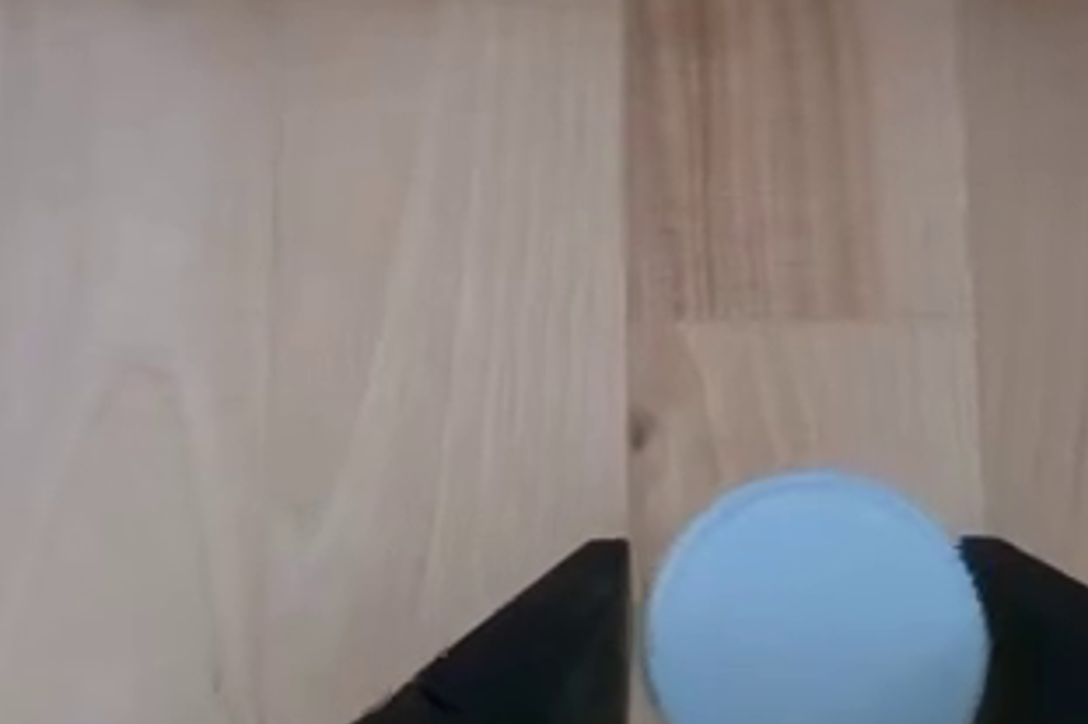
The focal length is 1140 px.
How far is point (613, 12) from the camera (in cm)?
15.9
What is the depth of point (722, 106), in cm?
15.8
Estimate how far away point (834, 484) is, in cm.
9.1
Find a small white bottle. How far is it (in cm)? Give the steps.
Pixel: (820, 648)
Opposite edges: (645, 643), (988, 643)
Apparent size = 988 - 645 = 343 px
Real size ≈ 2.7 cm
Distance from the camera = focal length * real size / apparent size = 1140 * 2.7 / 343 = 9.0 cm
